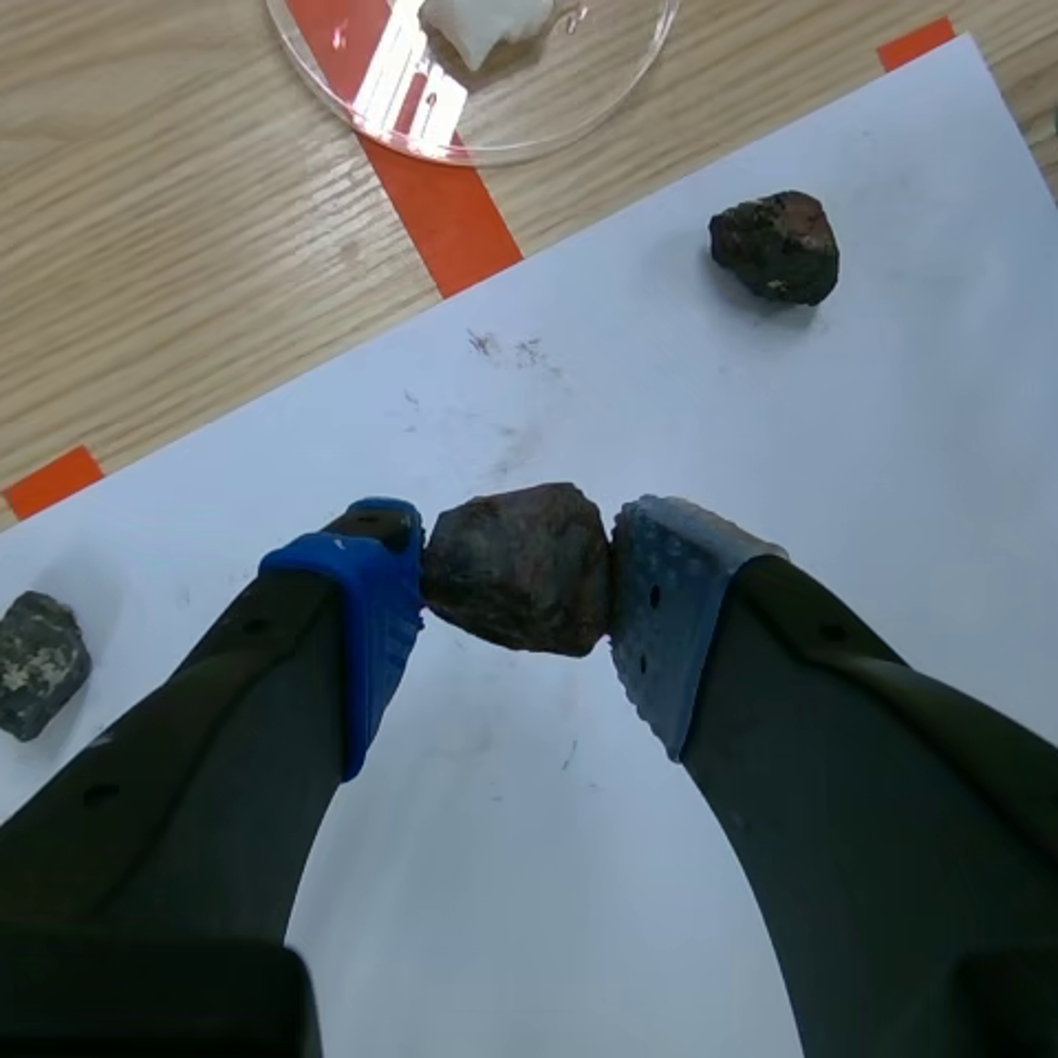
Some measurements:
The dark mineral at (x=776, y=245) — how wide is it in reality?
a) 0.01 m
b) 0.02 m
b
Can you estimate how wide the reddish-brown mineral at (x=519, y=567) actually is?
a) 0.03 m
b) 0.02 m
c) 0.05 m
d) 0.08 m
a
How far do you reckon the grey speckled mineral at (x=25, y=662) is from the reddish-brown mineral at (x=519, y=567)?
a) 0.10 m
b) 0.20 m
a
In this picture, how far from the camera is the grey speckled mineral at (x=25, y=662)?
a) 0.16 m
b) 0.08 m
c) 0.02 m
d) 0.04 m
a
